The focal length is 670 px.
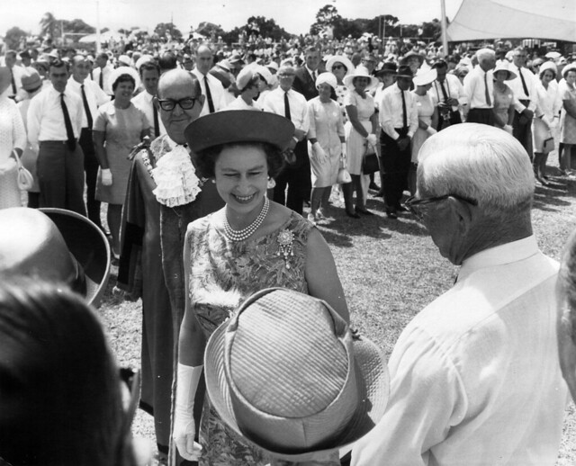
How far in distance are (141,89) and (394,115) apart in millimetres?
3557

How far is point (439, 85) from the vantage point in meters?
9.76

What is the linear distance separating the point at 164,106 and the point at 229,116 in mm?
964

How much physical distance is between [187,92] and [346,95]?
5633 millimetres

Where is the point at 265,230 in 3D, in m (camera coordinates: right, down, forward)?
(-0.08, -0.01, 2.39)

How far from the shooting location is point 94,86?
9.31 meters

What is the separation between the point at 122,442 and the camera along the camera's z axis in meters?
1.06

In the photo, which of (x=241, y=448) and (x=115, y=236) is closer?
(x=241, y=448)

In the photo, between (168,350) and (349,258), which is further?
(349,258)

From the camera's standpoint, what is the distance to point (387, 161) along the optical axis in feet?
27.9

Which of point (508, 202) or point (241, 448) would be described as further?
point (241, 448)

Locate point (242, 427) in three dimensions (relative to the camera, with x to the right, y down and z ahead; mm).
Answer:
(-79, 341, 1171)

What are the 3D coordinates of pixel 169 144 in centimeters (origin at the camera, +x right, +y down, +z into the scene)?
(-56, -42, 320)

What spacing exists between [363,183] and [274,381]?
7.73m

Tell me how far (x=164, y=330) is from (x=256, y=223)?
1044mm

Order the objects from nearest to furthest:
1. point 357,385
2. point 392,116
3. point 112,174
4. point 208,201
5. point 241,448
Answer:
point 357,385 < point 241,448 < point 208,201 < point 112,174 < point 392,116

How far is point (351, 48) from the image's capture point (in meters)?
26.4

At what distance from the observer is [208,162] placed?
2.52 metres

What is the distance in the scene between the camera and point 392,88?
841cm

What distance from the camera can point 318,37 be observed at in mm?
35438

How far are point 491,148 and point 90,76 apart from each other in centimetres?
1176

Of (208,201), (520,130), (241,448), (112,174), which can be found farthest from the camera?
(520,130)

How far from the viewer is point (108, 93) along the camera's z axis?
11469 mm
